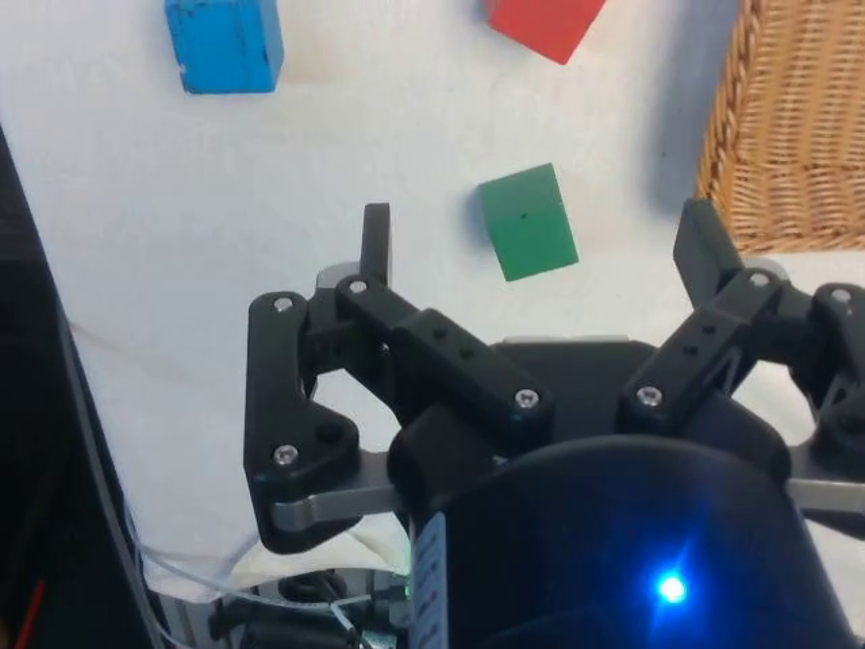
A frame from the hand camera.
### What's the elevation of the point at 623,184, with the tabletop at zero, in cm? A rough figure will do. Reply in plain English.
Measured up from the tabletop, the point at 623,184 is at 0 cm.

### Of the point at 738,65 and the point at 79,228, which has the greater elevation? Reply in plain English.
Of the point at 738,65 and the point at 79,228, the point at 738,65 is higher.

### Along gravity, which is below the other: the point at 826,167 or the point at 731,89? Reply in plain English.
Of the point at 826,167 and the point at 731,89, the point at 826,167 is lower.

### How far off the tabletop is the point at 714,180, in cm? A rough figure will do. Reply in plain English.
Relative to the tabletop, the height of the point at 714,180 is 6 cm.

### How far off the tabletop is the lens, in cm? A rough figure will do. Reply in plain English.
The camera is 49 cm above the tabletop.

